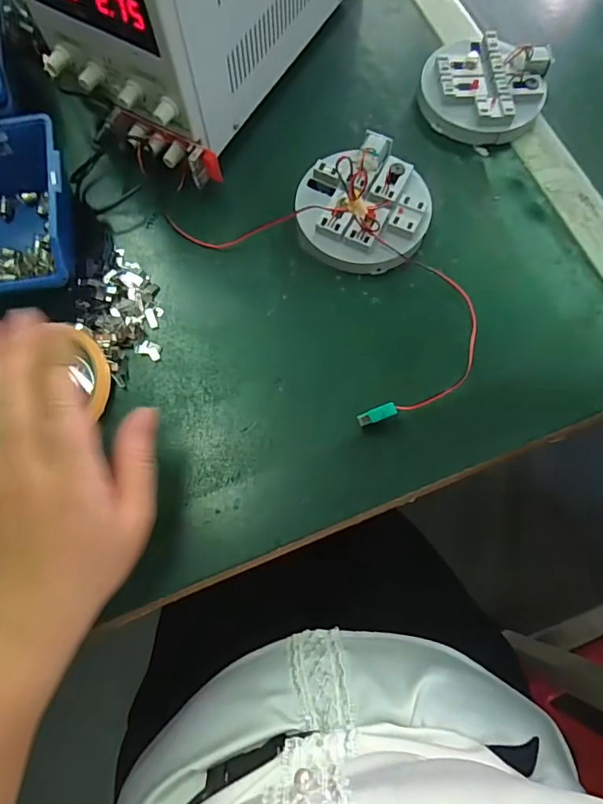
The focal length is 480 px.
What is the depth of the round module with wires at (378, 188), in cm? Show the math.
Edges: (370, 130), (370, 275)
Real span ≈ 11.2 cm
Apparent span = 275 - 130 = 145 px
Distance = focal length · real span / apparent span = 480 · 11.2 / 145 = 37.1 cm
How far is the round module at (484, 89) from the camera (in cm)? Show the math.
Edges: (417, 90), (547, 90)
Real span ≈ 11.0 cm
Apparent span = 547 - 417 = 130 px
Distance = focal length · real span / apparent span = 480 · 11.0 / 130 = 40.6 cm
